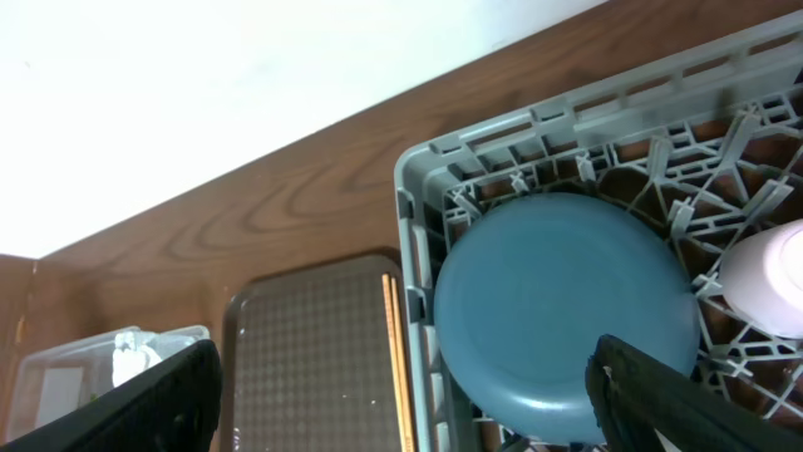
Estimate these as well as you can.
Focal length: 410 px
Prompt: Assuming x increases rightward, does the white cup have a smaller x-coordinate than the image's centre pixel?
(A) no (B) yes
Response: (A)

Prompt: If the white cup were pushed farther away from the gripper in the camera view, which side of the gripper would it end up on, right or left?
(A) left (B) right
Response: (B)

